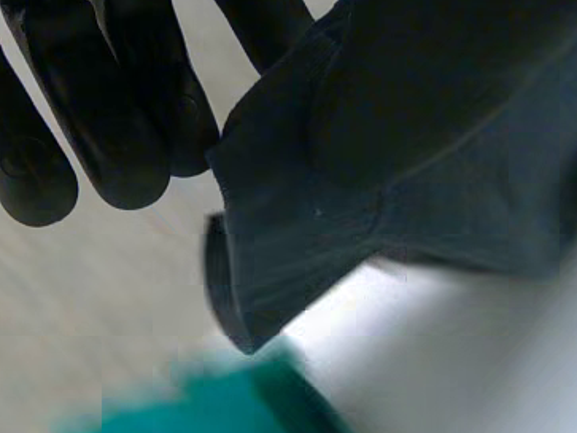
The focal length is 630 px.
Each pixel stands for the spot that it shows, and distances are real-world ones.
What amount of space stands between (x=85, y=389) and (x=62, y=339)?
54mm

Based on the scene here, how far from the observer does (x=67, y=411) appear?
23.03 inches

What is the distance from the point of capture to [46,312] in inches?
22.59

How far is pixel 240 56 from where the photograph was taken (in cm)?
63.3

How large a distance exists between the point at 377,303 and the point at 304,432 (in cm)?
15.1

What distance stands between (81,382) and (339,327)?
0.918ft

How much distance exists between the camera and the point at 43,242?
1.869 ft

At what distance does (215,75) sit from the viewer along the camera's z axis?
2.046 ft

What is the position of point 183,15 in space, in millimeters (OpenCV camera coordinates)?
(-104, -200, 610)

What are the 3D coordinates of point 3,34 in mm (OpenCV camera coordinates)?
(-264, -170, 549)

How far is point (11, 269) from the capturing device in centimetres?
56.0

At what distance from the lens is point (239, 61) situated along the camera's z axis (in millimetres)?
633

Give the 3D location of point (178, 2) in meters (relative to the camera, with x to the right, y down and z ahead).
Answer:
(-0.109, -0.212, 0.607)

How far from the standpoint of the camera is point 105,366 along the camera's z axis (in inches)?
23.49

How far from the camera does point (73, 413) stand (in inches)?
23.12

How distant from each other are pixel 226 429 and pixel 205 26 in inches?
16.81

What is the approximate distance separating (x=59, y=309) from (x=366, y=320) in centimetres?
30.3
